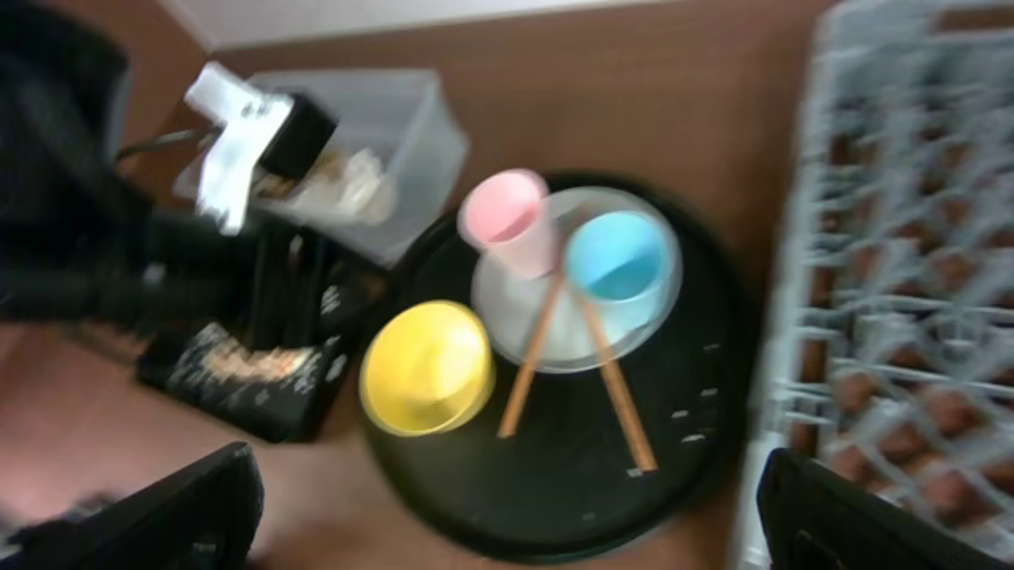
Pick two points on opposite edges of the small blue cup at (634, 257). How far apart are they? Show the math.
Physical size ≈ 7.8 cm
Opposite edges: (588, 296), (664, 233)
Apparent size = √((664 − 588)² + (296 − 233)²) = 99 px
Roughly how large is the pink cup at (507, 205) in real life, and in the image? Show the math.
Physical size ≈ 8.6 cm
Opposite edges: (507, 171), (507, 268)
Apparent size = 268 − 171 = 97 px
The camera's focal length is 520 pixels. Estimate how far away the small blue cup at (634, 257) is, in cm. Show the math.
Depth = focal length × physical size / apparent size = 520 × 7.8 / 99 = 41.0 cm
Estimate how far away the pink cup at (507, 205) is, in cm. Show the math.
Depth = focal length × physical size / apparent size = 520 × 8.6 / 97 = 46.1 cm
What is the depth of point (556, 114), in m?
0.604
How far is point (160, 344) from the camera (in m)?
0.621
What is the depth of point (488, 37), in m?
0.718
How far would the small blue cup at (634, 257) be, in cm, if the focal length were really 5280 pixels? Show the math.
Depth = focal length × physical size / apparent size = 5280 × 7.8 / 99 = 416.0 cm
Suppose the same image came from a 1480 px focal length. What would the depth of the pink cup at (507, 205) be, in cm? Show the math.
Depth = focal length × physical size / apparent size = 1480 × 8.6 / 97 = 131.2 cm
